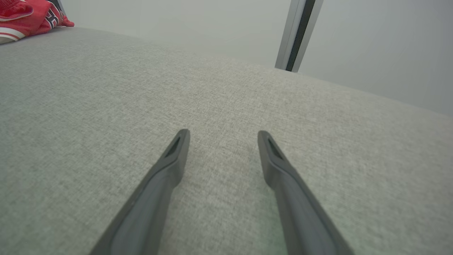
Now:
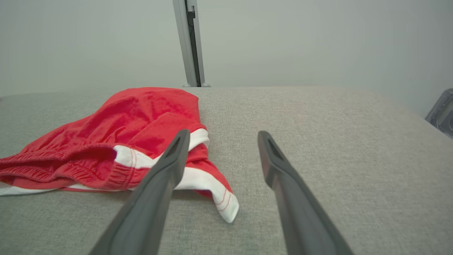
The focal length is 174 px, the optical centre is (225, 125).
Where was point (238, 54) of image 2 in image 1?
[362, 48]
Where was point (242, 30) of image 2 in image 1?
[387, 15]
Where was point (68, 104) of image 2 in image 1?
[140, 53]
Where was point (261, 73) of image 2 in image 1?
[382, 83]
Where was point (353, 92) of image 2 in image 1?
out of view
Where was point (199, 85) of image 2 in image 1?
[286, 73]
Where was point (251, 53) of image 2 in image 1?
[383, 52]
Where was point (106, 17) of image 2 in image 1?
out of view
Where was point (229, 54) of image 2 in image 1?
[349, 44]
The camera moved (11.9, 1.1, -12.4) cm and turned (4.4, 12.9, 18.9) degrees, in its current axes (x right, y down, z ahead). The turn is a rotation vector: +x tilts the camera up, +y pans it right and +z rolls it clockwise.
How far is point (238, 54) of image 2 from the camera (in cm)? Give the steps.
In image 1: (362, 48)
Lens distortion: too large to triangulate
Estimated depth ≈ 61.3 cm
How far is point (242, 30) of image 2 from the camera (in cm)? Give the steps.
In image 1: (387, 15)
Lens distortion: too large to triangulate
Estimated depth ≈ 56.6 cm
